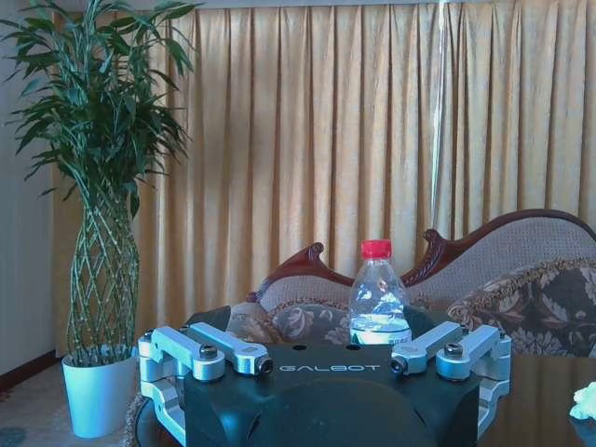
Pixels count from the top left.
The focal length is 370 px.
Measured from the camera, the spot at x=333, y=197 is 2.36 m away.
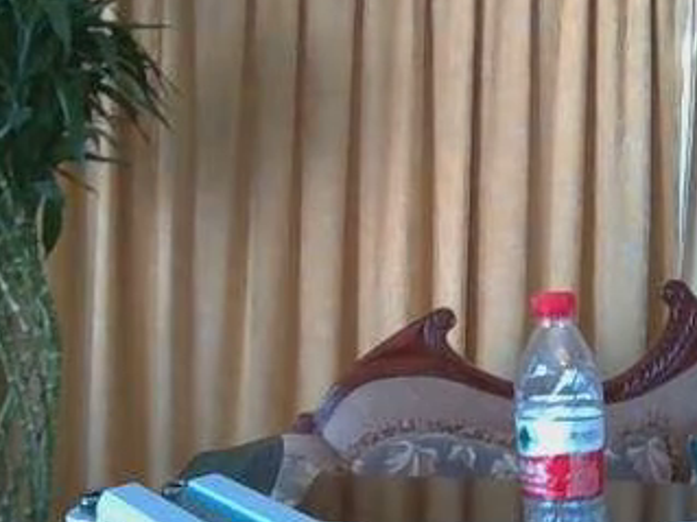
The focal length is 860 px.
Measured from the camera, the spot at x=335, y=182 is 2.62 m away.
